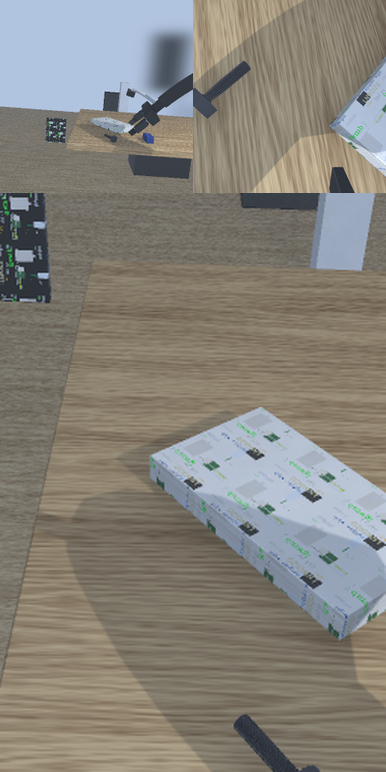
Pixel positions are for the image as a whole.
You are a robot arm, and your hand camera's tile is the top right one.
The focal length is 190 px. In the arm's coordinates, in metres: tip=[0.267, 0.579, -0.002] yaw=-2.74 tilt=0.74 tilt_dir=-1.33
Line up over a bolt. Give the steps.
Bolt: at (216, 90)
Where the gripper would land, going straight down: (260, 172)
Gap right in the image ≈ -0.043 m
Gap up in the image ≈ 0.076 m
Image right, in the arm's axes = (cos(yaw), sin(yaw)) = (cos(-2.74), sin(-2.74)) = (-0.920, -0.391)
Image up, in the arm's axes = (-sin(yaw), cos(yaw)) = (0.391, -0.920)
Move = gap right × image right + gap up × image up = -0.043 × (-0.920, -0.391) + 0.076 × (0.391, -0.920) = (0.069, -0.053) m
Goal = tip + move = (0.267, 0.579) + (0.069, -0.053) = (0.336, 0.526) m
Distance to move = √(0.069² + (-0.053)²) = 0.087 m
Already lined up (within 0.02 m)? 0.087 ≥ 0.02, so no
